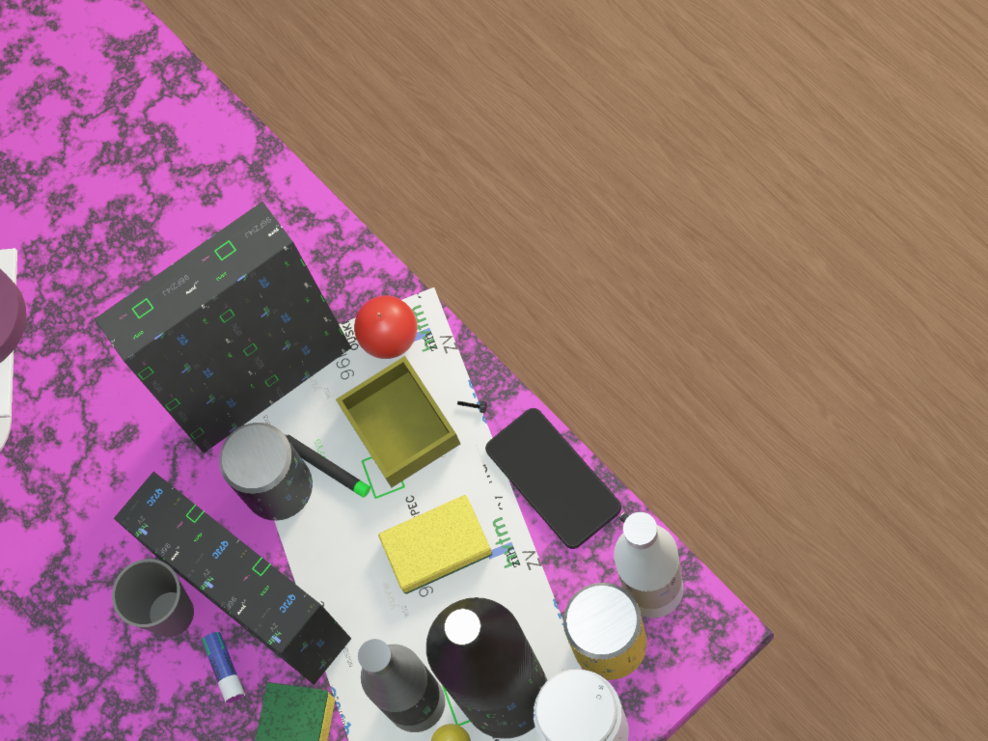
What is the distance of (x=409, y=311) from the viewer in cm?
213.9

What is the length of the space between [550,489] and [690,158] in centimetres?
119.9

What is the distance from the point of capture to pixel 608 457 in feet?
9.95

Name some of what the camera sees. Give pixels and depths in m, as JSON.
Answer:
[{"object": "bottle", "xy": [486, 666], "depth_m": 1.783}, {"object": "box", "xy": [227, 328], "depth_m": 1.969}]

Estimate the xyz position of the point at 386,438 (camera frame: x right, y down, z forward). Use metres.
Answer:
(-0.112, 0.071, 2.140)

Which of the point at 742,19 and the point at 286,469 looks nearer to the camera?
the point at 286,469

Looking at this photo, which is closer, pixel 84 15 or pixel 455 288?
pixel 84 15

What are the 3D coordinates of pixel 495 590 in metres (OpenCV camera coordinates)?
(0.001, 0.222, 2.074)

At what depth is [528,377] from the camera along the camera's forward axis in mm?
3090

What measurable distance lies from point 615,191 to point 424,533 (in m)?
1.21

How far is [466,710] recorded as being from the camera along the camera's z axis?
6.262ft

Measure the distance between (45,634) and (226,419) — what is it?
0.29 m

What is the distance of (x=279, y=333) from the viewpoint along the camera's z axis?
6.714ft

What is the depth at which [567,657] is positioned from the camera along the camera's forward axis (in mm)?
2042

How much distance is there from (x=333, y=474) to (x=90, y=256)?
38.8cm

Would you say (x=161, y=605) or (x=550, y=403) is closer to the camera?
(x=161, y=605)

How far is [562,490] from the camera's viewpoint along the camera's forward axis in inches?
82.35

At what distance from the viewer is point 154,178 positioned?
2281 mm
